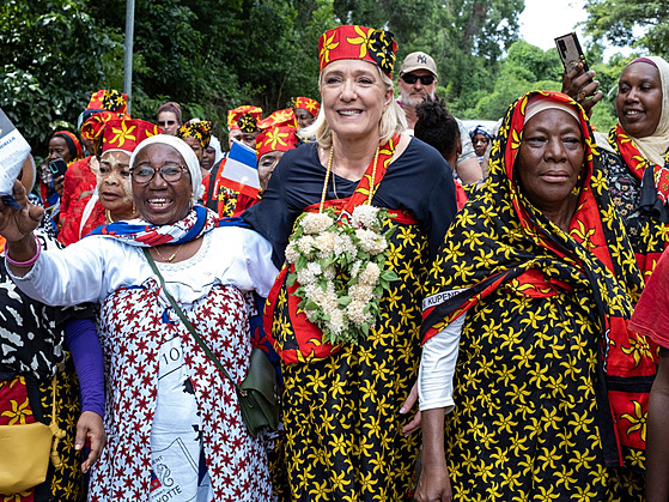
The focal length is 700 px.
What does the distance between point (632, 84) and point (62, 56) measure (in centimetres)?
926

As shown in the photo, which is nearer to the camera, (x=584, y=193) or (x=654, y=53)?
(x=584, y=193)

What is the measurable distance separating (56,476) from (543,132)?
260 cm

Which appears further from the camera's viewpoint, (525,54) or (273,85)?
(525,54)

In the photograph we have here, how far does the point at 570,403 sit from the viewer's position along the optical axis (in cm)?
266

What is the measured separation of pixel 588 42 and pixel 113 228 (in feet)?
80.9

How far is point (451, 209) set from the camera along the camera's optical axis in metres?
3.23

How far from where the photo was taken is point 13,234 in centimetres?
268

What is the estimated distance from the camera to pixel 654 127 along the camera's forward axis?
4.14 metres

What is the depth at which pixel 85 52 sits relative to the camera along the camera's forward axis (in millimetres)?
11117

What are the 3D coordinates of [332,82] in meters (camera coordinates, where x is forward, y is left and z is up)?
(3.32, 0.01, 0.80)

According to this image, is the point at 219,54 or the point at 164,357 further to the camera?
the point at 219,54

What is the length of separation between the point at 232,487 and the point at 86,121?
10.1 ft

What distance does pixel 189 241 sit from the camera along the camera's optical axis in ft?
11.2

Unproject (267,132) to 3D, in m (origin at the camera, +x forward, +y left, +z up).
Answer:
(5.39, 0.52, 0.91)

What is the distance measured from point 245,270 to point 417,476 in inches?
54.1

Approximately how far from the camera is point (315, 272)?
121 inches

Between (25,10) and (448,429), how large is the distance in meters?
9.80

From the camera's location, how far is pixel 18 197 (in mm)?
2636

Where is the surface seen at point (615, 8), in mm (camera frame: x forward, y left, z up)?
(22088, -8934, 7679)

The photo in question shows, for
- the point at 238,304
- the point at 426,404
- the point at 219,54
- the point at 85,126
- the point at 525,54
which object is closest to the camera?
the point at 426,404

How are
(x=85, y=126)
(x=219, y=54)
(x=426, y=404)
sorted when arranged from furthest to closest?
(x=219, y=54) → (x=85, y=126) → (x=426, y=404)

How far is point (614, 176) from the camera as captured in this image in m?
3.94
